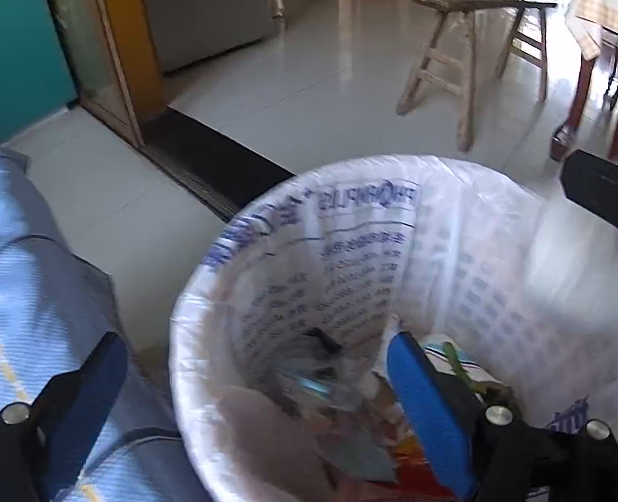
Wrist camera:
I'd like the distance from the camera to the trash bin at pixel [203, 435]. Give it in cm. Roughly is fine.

14 centimetres.

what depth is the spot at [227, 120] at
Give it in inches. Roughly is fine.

50 inches.

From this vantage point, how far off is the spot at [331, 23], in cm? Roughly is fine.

209 centimetres.

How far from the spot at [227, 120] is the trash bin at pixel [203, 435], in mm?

1265 millimetres.

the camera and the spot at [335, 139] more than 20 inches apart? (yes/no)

Yes.

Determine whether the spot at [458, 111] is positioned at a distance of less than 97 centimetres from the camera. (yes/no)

No.

